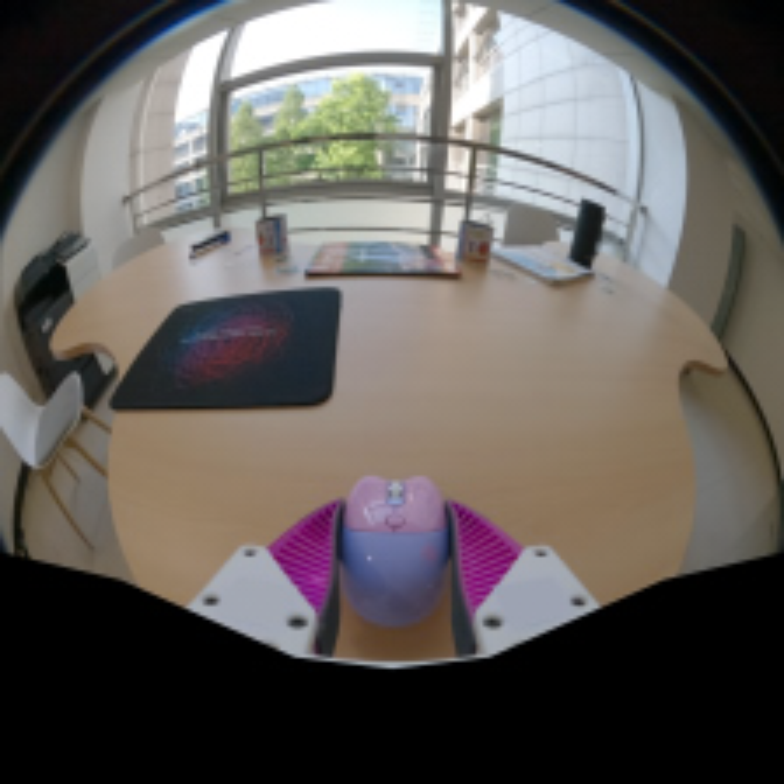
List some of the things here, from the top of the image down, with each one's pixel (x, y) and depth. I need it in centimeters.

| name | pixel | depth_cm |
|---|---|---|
| white chair | [526, 225] | 130.3 |
| book | [334, 257] | 55.7 |
| book | [537, 260] | 63.2 |
| black mouse pad | [243, 348] | 33.1 |

